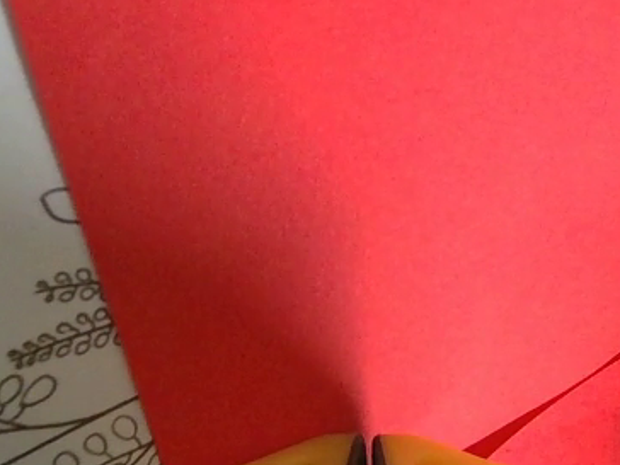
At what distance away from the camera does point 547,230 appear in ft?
0.358

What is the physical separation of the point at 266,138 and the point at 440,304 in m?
0.040

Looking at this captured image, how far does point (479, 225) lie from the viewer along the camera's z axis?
98mm

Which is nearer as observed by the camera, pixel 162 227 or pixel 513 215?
pixel 162 227

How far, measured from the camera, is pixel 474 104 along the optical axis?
0.091 meters

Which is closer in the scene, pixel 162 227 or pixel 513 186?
pixel 162 227

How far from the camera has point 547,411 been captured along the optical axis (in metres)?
0.124

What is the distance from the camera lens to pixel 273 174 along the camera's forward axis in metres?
0.074

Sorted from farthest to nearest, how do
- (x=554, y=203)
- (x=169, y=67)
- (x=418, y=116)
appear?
(x=554, y=203)
(x=418, y=116)
(x=169, y=67)

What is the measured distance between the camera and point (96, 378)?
0.068 meters

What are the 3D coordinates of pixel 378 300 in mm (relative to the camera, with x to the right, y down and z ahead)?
(9, 9, 89)

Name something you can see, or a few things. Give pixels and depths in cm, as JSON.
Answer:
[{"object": "paper", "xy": [350, 99], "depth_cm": 7.8}]

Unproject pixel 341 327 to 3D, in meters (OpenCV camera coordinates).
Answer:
(0.004, 0.012, 0.086)

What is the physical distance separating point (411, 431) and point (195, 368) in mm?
41

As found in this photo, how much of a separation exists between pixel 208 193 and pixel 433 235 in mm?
36

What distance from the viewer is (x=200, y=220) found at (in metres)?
0.070

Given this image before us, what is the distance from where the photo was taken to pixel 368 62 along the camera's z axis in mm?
78
